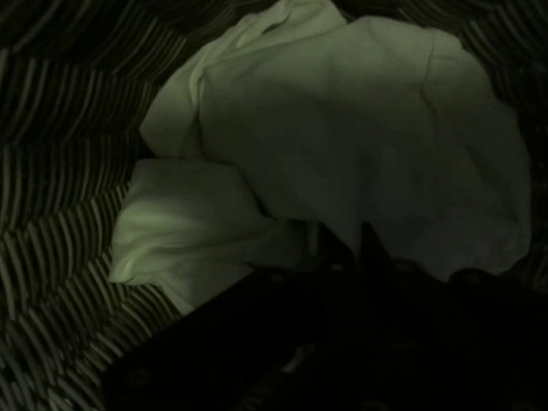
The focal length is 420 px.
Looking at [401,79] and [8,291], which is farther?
[401,79]

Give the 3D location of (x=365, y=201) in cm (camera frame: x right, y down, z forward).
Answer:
(3.7, -0.2, 17.1)

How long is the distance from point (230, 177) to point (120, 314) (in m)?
0.082

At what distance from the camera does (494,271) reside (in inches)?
7.69

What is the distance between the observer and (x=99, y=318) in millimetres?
180

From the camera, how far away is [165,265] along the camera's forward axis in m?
0.180

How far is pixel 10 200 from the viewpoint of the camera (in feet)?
0.437

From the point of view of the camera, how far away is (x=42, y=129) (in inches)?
5.34

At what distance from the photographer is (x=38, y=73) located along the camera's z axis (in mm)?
120

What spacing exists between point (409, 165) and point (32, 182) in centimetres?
14.6

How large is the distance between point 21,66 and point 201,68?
9.3cm

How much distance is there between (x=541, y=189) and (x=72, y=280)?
0.208 metres

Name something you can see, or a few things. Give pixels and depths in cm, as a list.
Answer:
- white cloth (355, 115): 17.9 cm

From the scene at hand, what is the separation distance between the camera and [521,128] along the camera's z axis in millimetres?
192

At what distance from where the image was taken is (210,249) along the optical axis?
18.0 centimetres

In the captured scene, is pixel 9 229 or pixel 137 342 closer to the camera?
pixel 9 229

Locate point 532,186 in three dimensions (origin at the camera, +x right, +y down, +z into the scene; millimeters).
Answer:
(120, -9, 196)

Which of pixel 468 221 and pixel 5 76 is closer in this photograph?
pixel 5 76
